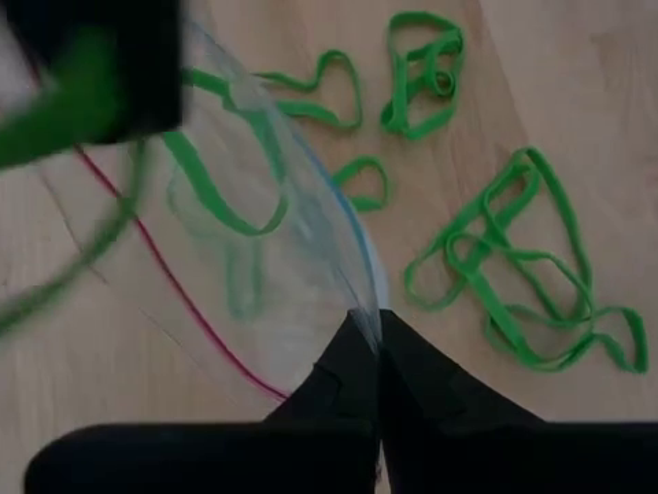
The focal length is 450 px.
Estimate how far from the lens the spot at pixel (166,328) is. -> That's 8 in.
distance camera the spot at pixel (595,349) -> That's 7 in.
Are the camera and the spot at pixel (128,353) separated by more than 20 in? (yes/no) -> no
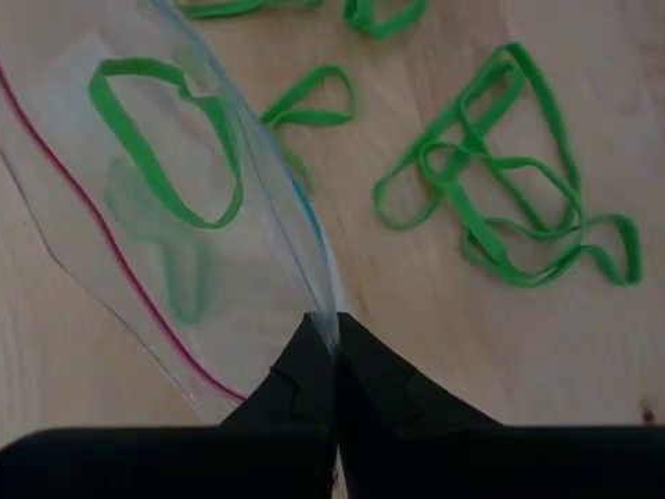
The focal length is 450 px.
Estimate how far from the lens the spot at pixel (574,259) is. -> That's 7 in.
distance camera the spot at pixel (438,207) -> That's 7 in.
Are the camera and the spot at pixel (347,204) separated by more than 3.7 in? (yes/no) -> yes
